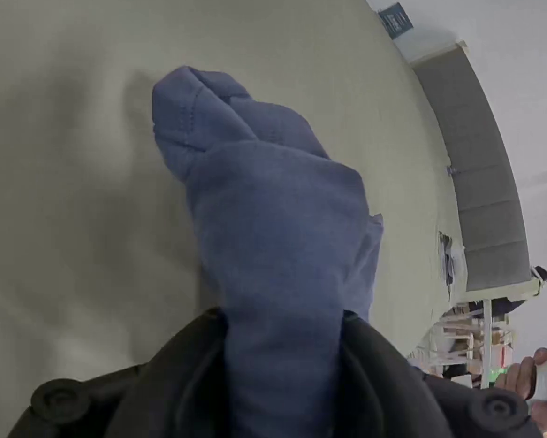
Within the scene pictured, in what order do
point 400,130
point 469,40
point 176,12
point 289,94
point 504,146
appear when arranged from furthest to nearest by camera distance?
point 469,40 → point 504,146 → point 400,130 → point 289,94 → point 176,12

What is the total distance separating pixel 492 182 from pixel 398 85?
607 mm

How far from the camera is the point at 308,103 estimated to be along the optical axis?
0.235 m

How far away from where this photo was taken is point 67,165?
0.089 meters

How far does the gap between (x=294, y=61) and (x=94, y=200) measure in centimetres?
22.3

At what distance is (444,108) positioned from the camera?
96.7 centimetres

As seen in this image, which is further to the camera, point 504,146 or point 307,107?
point 504,146

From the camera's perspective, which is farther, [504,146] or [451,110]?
[451,110]

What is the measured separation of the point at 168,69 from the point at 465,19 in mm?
1463

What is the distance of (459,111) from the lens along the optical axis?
0.923m

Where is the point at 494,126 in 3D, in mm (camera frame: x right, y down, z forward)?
(936, -364, 817)

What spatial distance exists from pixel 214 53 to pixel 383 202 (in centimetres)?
28.3

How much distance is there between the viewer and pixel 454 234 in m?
0.798

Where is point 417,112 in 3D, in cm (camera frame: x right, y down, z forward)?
(47.3, -34.2, 74.1)

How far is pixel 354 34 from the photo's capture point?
16.85 inches

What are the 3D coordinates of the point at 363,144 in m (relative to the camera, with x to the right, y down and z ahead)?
(0.118, -0.096, 0.323)

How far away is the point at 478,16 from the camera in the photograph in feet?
2.487

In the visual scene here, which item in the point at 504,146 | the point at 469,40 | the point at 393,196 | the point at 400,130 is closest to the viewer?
the point at 393,196

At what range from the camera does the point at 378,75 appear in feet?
1.570

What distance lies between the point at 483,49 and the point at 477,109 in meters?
0.544

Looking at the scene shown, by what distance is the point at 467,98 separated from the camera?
89.6cm

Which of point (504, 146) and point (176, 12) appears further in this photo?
point (504, 146)

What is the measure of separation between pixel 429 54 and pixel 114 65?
58.36 inches
